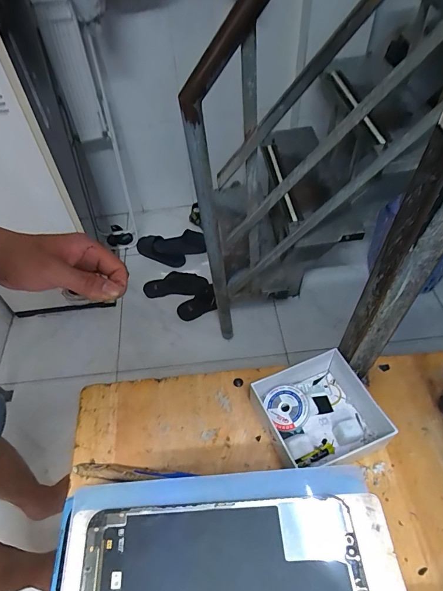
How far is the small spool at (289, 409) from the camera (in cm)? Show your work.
Edges: (286, 385), (286, 433)
True size ≈ 5.1 cm
Size in pixels = 433 − 385 = 48 px
Focal length ≈ 360 px
Depth = focal length × true size / size in pixels = 360 × 5.1 / 48 = 38.2 cm
